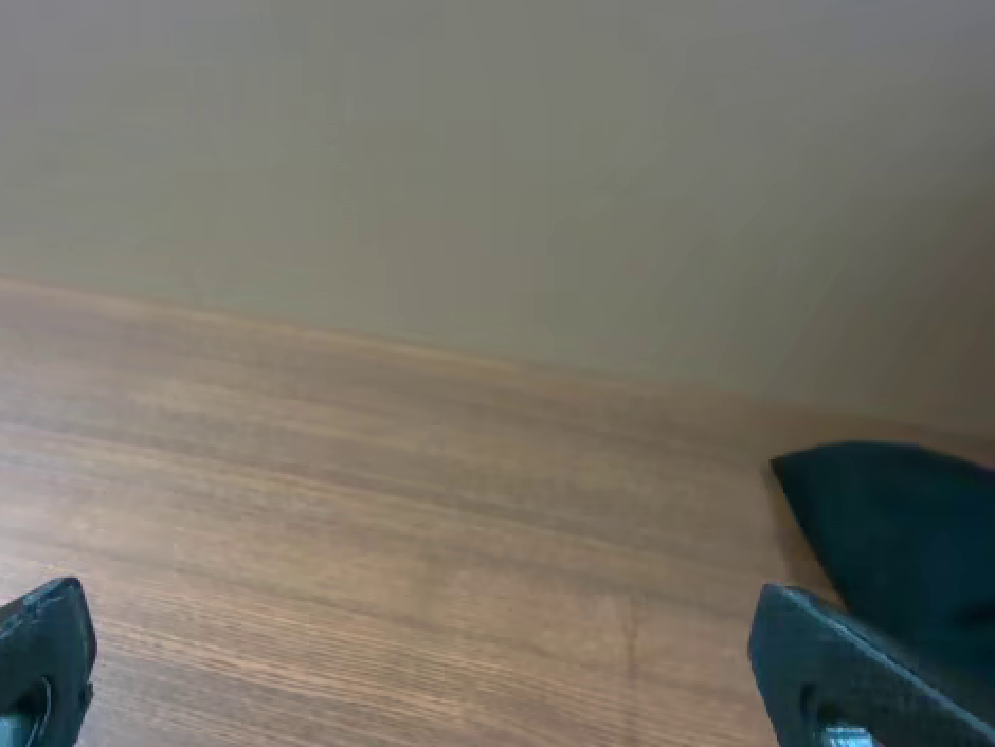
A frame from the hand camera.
(1) teleop check: sideways distance from claw to the black garment at (x=968, y=553)? I need it in centimeters. Tell me briefly.
Solution: Best guess: 26.5 centimetres to the right.
(2) Along the gripper's pointing direction, would the black garment at (x=968, y=553) lie beyond a 14 centimetres advance? Write 1 for yes and 0 for no.
Solution: 1
